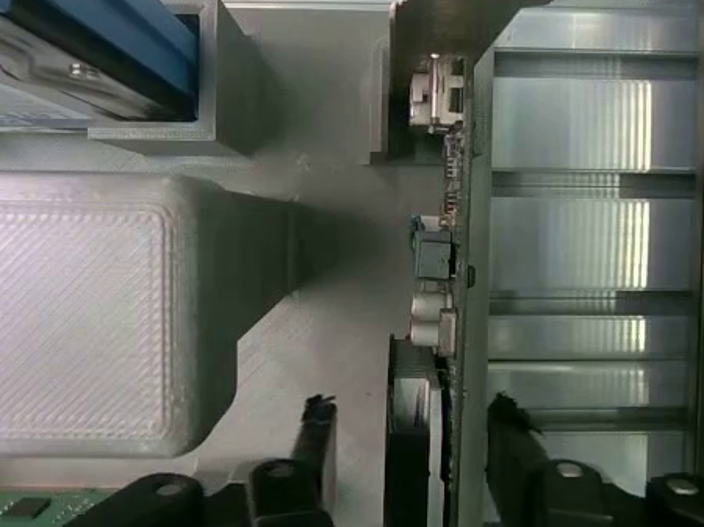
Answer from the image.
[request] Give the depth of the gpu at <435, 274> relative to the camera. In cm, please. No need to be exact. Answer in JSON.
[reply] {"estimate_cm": 13}
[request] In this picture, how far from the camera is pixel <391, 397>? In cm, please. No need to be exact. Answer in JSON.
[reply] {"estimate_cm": 13}
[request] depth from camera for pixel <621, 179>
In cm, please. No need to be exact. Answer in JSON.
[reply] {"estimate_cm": 20}
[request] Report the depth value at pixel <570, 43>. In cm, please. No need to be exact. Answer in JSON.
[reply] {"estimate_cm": 20}
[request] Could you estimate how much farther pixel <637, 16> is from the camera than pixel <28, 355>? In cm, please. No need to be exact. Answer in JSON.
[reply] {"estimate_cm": 13}
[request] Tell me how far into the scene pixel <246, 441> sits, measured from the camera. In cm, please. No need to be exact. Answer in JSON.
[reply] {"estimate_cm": 21}
